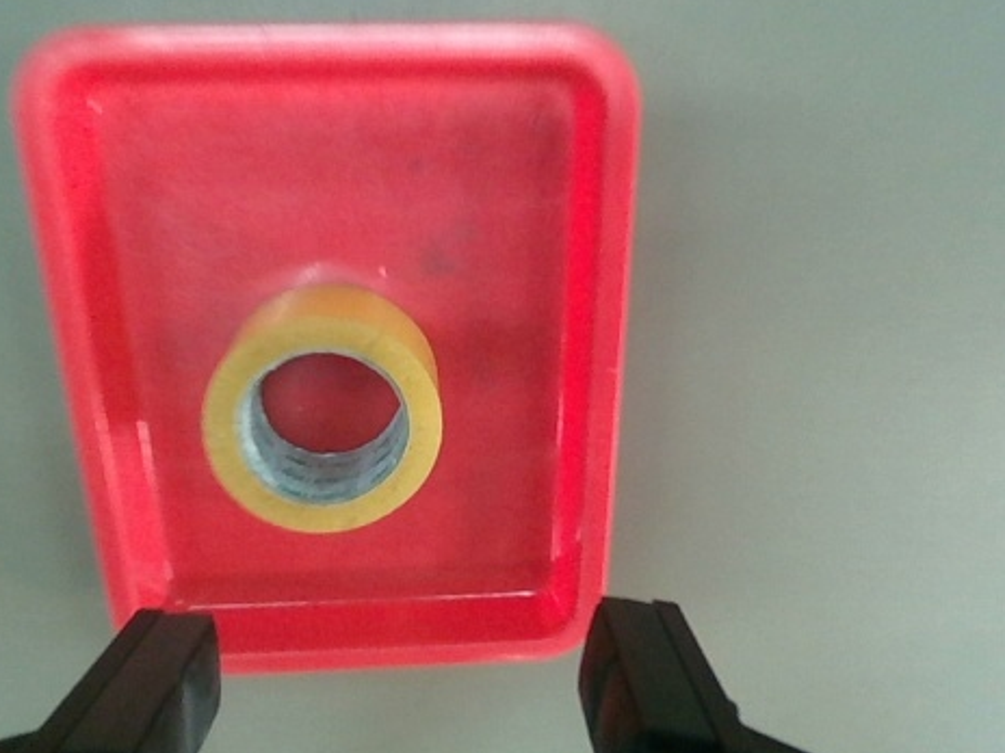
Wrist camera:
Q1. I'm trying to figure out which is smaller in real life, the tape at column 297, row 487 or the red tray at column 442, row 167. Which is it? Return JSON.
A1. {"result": "tape"}

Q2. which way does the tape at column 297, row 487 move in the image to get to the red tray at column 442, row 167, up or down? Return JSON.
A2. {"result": "up"}

